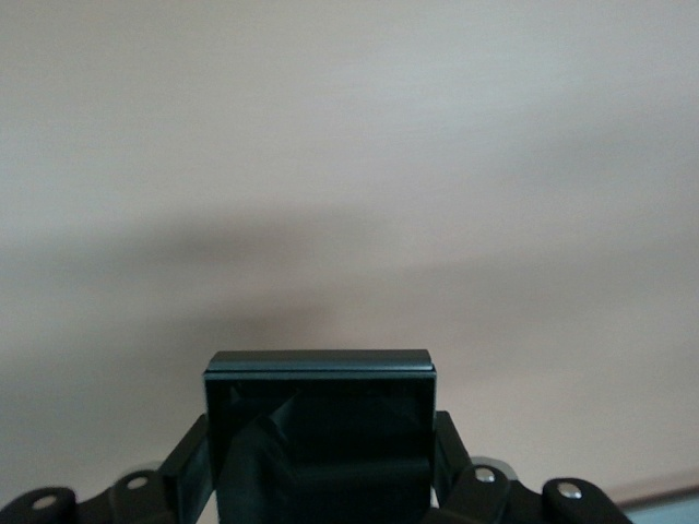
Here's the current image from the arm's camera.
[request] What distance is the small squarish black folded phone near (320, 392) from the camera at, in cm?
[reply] About 13.1 centimeters
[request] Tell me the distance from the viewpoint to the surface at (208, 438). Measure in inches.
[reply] About 5.5 inches
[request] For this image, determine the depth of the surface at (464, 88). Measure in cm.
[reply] About 25.6 centimeters
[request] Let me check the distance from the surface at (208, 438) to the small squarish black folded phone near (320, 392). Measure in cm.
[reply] About 4.3 centimeters
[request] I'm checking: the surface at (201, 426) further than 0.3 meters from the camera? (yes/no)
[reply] No
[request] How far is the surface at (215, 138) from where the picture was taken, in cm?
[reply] About 24.6 centimeters
